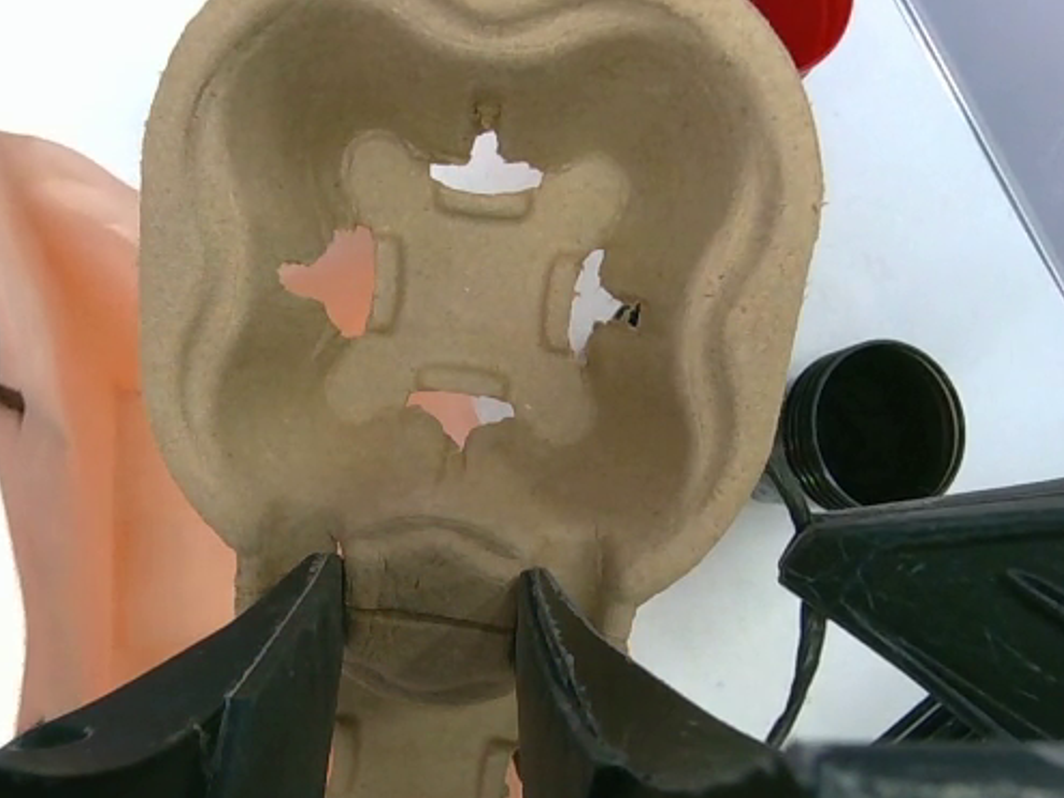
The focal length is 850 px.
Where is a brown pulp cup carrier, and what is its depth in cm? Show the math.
Location: (327, 76)
Edges: (175, 473), (759, 473)
Apparent size = 759 - 175 = 584 px
True size: about 9.8 cm
Distance = focal length * true size / apparent size = 850 * 9.8 / 584 = 14.3 cm
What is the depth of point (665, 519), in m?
0.144
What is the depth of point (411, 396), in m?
0.165
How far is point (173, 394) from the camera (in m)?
0.141
